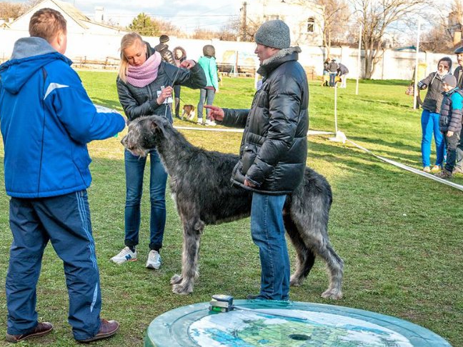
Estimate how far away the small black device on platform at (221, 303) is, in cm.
404.1
